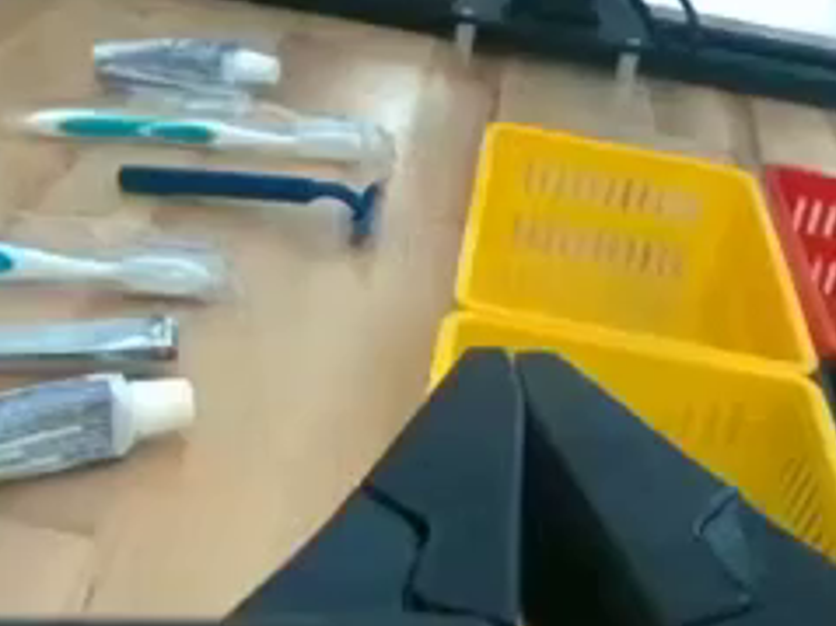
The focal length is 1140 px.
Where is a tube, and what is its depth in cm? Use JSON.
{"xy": [36, 431], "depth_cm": 32.6}
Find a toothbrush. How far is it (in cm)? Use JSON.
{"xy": [162, 274], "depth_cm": 42.0}
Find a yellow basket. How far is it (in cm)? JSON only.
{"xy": [620, 243], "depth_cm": 48.6}
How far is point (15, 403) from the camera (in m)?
0.329
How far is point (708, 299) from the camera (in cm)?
46.8
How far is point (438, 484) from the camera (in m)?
0.075
